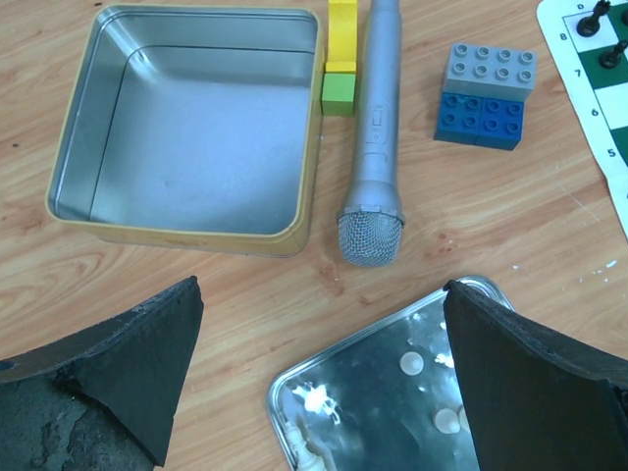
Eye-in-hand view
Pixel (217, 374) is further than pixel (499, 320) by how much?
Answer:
Approximately 0.208 m.
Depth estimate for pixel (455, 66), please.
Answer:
Approximately 0.313 m.
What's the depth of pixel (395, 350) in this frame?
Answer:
Approximately 0.301 m.
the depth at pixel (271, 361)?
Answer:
Approximately 0.312 m.
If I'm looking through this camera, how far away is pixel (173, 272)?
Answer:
Approximately 0.337 m.
